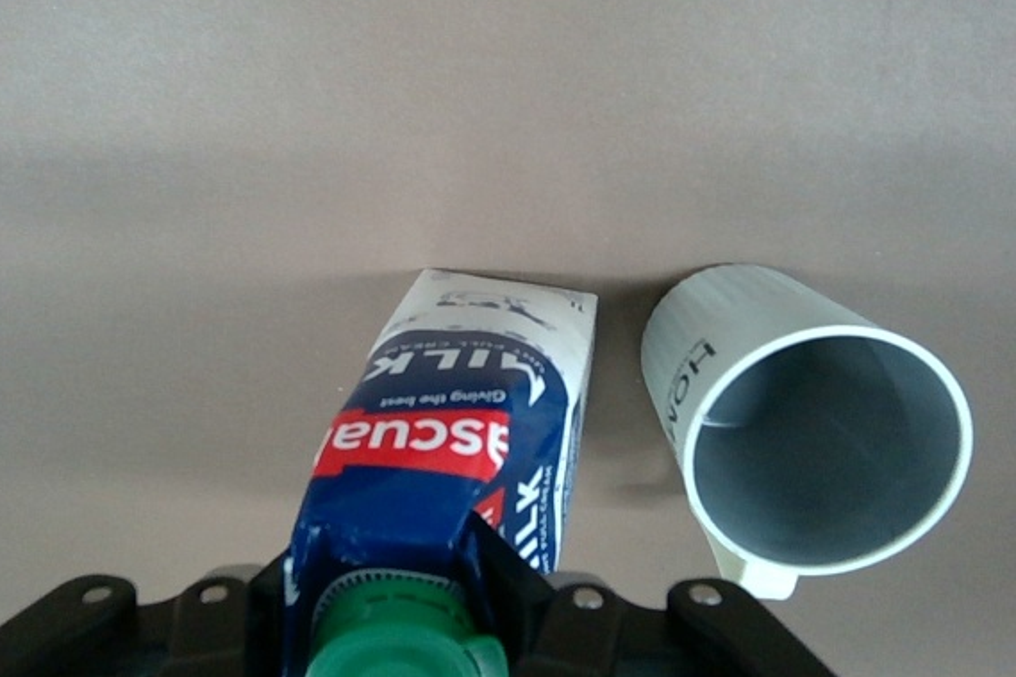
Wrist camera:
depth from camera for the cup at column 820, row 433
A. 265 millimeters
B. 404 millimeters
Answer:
A
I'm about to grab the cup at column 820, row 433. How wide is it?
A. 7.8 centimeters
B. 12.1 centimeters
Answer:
A
